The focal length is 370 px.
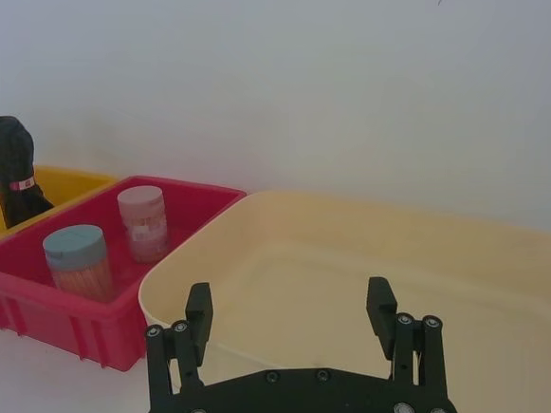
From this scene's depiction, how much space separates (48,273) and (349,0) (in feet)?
1.36

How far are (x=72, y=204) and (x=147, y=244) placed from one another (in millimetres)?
100

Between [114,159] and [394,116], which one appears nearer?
[394,116]

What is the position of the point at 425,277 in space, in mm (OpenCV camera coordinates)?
(162, 77, 403)

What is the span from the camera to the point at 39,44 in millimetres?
482

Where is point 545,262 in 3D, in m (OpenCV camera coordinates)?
(0.259, 0.054, 0.354)

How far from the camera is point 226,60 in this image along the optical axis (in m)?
0.43

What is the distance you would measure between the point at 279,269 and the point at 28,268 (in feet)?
0.86

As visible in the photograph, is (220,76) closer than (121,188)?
Yes

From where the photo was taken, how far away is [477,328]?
1.098ft

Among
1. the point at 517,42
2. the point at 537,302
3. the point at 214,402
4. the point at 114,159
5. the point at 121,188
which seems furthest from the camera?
the point at 114,159

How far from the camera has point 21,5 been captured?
1.526 ft

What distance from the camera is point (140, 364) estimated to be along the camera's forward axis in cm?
31.0

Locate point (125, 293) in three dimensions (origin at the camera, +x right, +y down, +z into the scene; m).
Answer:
(-0.115, 0.067, 0.284)

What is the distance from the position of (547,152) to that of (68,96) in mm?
570

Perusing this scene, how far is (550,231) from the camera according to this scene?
0.38m

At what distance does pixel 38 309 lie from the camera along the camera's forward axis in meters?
0.30

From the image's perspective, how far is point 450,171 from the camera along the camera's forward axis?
392 millimetres

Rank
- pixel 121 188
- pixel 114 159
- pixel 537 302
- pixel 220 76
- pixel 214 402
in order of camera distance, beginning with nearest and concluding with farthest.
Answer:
pixel 214 402
pixel 537 302
pixel 220 76
pixel 121 188
pixel 114 159

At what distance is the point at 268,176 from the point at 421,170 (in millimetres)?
181

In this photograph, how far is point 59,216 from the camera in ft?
1.33

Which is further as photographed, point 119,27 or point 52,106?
point 52,106

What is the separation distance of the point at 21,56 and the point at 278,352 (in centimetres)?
50.6
